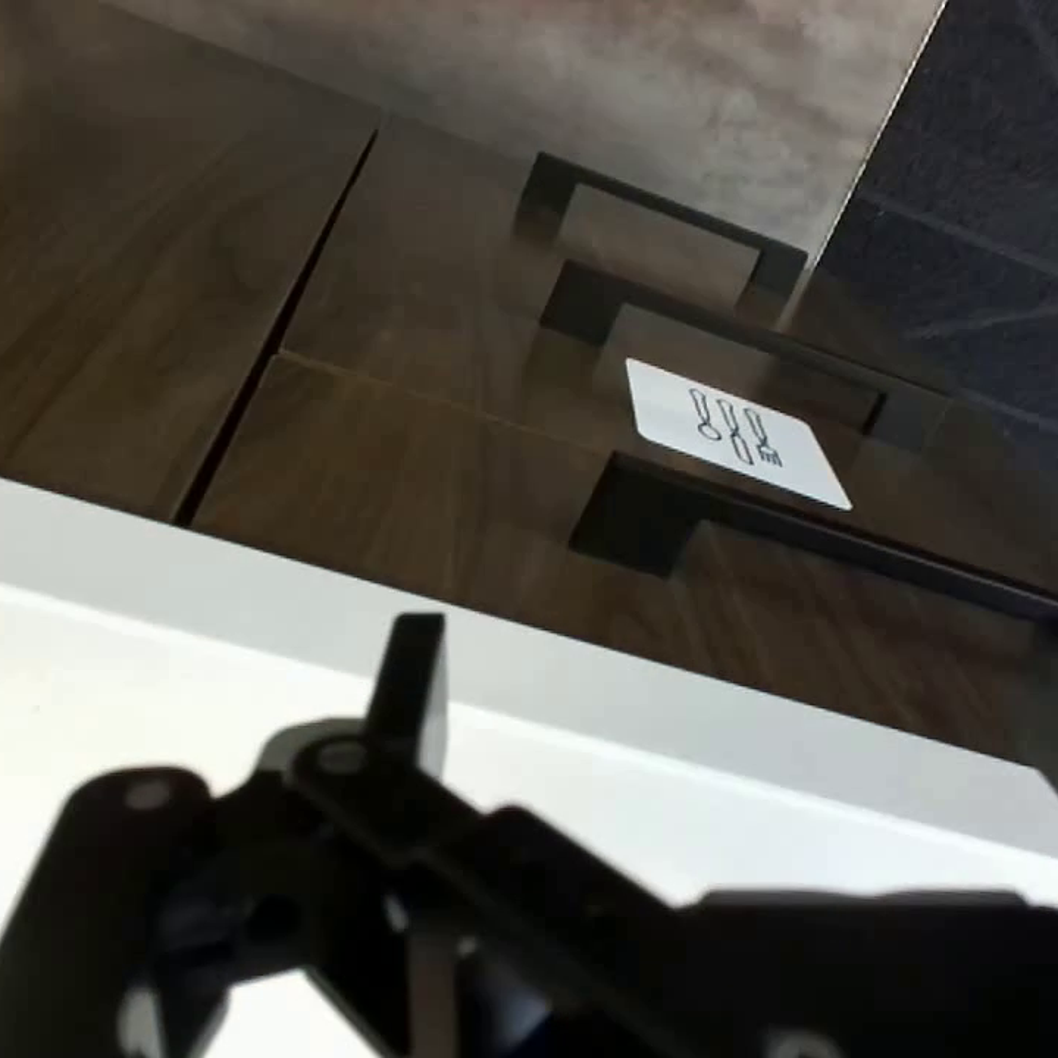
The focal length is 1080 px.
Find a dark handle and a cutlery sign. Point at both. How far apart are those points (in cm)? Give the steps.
Dark handle: at (551, 185), depth ≈ 79.0 cm
Cutlery sign: at (707, 423), depth ≈ 50.5 cm
Gap in the image plane ≈ 21.4 cm
Depth gap = 79.0 − 50.5 = 28.5 cm
Distance = √(gap in the image plane² + depth gap²) = √(21.4² + 28.5²) = 35.6 cm
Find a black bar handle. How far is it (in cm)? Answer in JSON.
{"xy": [648, 504], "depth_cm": 34.1}
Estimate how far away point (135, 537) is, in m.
0.28
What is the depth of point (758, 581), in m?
0.38
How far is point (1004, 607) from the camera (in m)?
0.41
